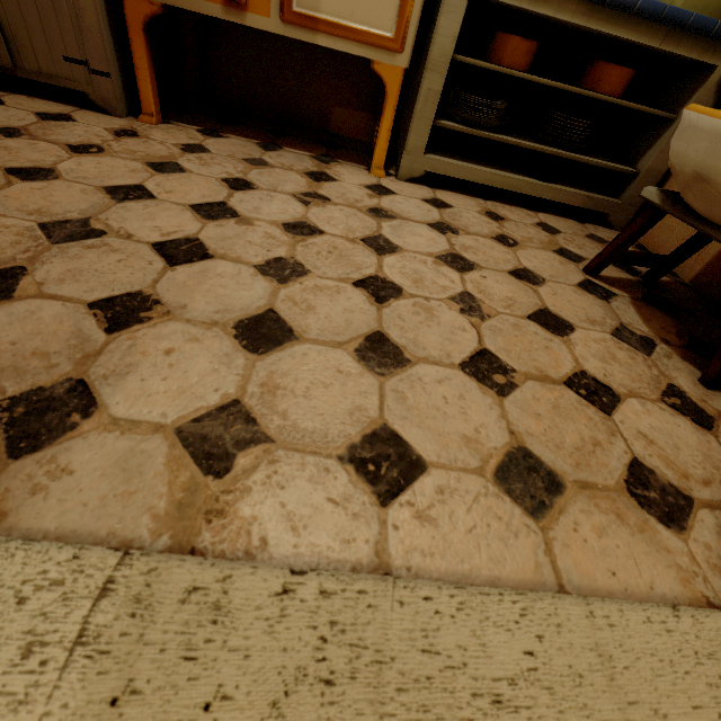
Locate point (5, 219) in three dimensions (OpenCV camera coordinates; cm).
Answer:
(-92, -37, 94)

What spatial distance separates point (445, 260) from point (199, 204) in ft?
2.83

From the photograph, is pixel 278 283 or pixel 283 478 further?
pixel 278 283

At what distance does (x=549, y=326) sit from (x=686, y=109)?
68 cm

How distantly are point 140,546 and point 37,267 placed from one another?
734 mm

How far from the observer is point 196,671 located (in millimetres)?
385

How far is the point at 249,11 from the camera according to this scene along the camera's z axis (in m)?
1.42

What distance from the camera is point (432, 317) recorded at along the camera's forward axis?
39.7 inches

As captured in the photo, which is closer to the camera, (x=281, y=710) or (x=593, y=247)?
(x=281, y=710)

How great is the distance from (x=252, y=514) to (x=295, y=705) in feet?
0.75

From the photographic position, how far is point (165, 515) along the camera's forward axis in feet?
1.69

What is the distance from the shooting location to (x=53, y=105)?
5.27 feet

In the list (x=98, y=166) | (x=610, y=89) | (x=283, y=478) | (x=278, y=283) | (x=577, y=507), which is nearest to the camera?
(x=283, y=478)

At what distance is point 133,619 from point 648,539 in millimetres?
806

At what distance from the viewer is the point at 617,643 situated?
19.1 inches

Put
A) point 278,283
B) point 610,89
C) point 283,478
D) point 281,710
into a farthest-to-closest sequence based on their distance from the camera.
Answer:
point 610,89, point 278,283, point 283,478, point 281,710

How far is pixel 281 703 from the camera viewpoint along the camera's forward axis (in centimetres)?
38

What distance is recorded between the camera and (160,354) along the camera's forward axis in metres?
0.72

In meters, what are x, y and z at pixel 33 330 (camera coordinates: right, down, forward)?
(-0.64, -0.06, 0.70)

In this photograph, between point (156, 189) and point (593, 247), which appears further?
point (593, 247)

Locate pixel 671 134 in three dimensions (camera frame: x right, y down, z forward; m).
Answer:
(1.43, -1.04, 1.65)

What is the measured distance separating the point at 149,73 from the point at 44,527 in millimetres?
1902

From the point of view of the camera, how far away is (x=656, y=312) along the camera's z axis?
4.34 ft
